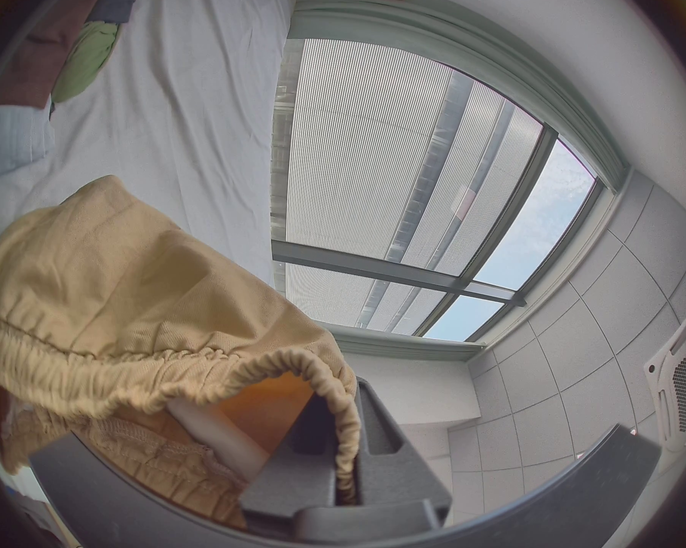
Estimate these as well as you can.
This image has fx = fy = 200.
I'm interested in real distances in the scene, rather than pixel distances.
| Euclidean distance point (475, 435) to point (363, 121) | 128.3 inches. |
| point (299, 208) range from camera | 51.5 inches. |
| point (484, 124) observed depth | 32.8 inches. |
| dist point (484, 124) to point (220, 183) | 55.3 inches. |
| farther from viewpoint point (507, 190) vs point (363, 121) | Point (507, 190). |
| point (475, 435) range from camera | 66.0 inches. |
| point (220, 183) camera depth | 21.9 inches. |
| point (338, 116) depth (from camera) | 35.4 inches. |
